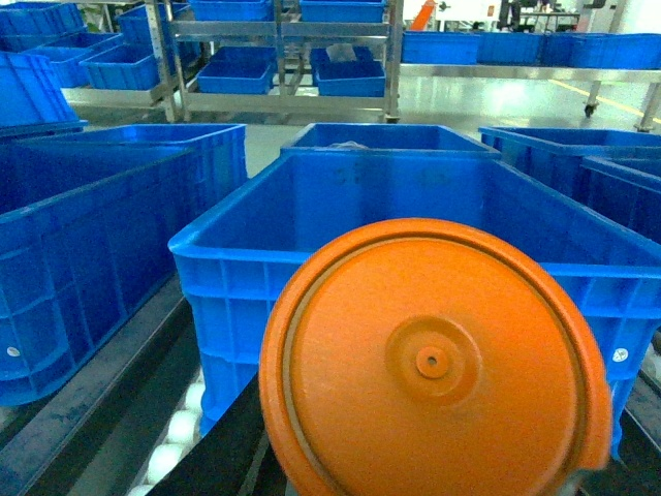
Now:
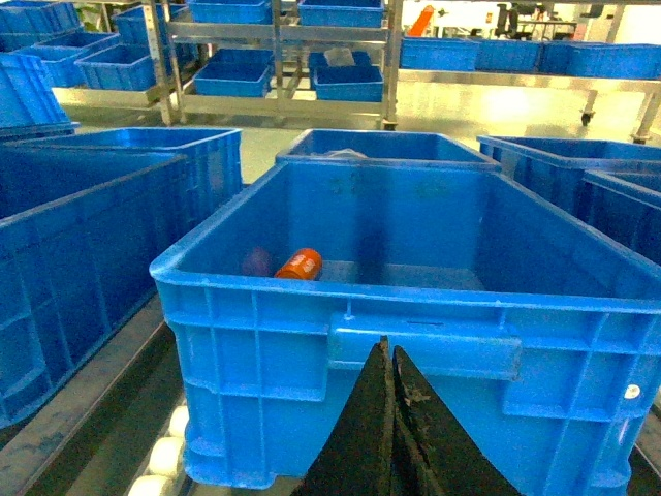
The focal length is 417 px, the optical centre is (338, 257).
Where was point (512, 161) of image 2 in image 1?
[513, 150]
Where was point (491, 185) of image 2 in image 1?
[491, 172]
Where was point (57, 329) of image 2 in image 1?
[77, 311]
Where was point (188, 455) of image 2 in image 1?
[204, 423]
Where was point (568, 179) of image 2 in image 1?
[568, 166]
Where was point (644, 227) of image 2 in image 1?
[641, 209]
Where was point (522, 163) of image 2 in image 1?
[522, 152]
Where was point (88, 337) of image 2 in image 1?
[105, 320]
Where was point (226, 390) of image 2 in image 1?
[240, 359]
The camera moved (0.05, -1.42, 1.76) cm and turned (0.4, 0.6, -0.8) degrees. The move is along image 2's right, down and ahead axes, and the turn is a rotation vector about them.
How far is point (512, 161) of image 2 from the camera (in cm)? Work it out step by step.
In image 1: (513, 150)
Lens distortion: small
Corrected for the turn = (513, 150) rotated by (-0.4, -0.6, 0.8) degrees = (509, 156)
Parallax in y = 156 - 161 = -5 px, too small to triangulate
Depth: about 83.4 cm
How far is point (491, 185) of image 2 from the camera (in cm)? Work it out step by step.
In image 1: (491, 172)
Lens distortion: small
Corrected for the turn = (491, 172) rotated by (-0.4, -0.6, 0.8) degrees = (487, 177)
Parallax in y = 177 - 185 = -8 px, too small to triangulate
Depth: about 60.0 cm
